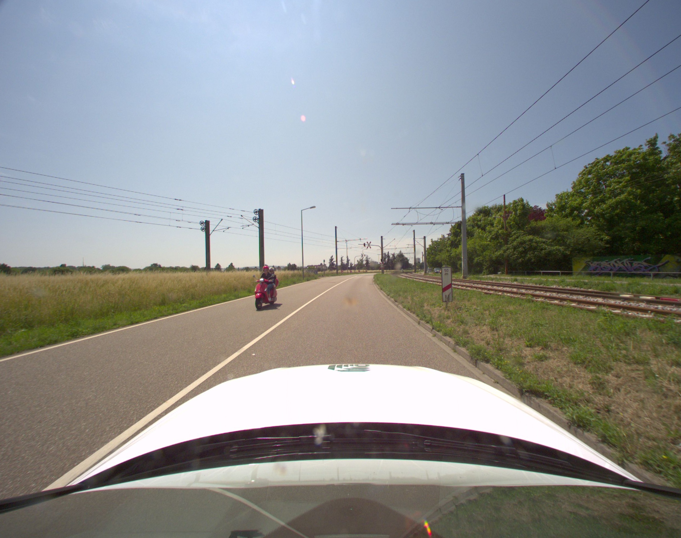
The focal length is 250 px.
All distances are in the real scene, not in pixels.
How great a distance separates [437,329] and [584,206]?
34.3 metres

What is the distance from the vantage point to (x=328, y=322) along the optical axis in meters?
7.13

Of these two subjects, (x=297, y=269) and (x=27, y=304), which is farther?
(x=297, y=269)

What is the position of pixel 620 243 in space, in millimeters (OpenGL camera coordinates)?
(30007, 2597, -27824)

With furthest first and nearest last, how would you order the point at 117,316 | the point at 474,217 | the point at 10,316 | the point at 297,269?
the point at 474,217 → the point at 297,269 → the point at 117,316 → the point at 10,316

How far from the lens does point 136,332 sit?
6247 mm

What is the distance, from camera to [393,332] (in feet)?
19.7

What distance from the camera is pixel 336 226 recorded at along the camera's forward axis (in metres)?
56.4

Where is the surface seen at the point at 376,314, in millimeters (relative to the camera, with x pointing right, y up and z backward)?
(1016, -1507, -8258)

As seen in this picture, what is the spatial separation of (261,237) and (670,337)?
25.9 m

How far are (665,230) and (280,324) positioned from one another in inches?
1479

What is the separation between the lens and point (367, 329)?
6.27 meters

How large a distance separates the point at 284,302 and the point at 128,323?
5.45 metres

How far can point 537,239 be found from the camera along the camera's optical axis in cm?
2821

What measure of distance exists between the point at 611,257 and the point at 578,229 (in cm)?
407

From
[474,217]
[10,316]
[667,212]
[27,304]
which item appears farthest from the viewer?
[474,217]

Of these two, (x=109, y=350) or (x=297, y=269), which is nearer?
(x=109, y=350)

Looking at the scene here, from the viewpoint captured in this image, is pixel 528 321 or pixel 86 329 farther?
pixel 86 329

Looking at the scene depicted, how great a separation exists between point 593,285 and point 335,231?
47582 mm

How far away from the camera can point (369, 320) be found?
736 centimetres

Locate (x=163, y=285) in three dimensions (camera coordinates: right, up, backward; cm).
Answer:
(-833, -81, -1166)

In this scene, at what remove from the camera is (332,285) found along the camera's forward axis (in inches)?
851

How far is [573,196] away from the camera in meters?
32.2
